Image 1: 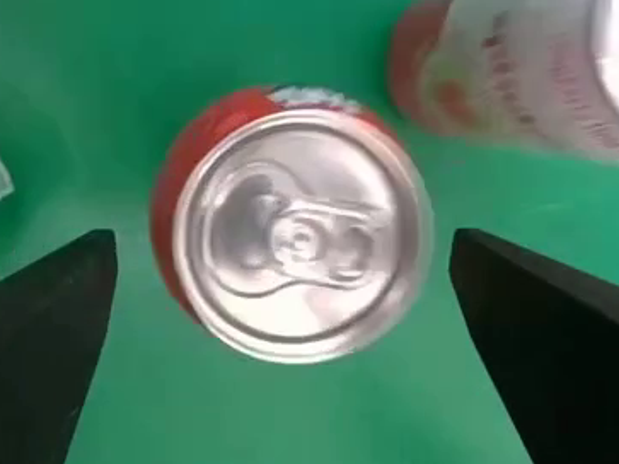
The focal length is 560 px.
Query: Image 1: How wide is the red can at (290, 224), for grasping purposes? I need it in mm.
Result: 60
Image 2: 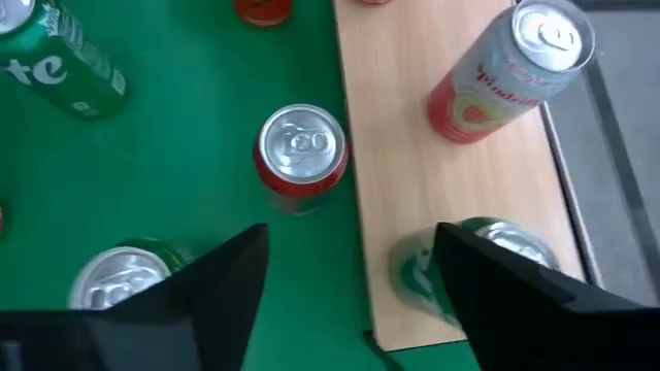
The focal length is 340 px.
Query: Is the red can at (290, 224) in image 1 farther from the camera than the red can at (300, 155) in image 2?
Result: No.
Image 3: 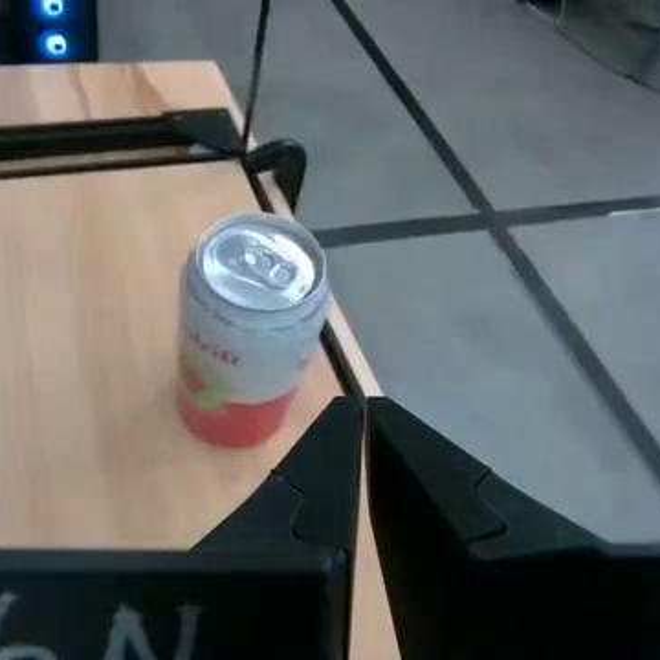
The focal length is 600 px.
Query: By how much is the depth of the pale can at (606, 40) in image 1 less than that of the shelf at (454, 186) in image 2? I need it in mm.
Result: 185
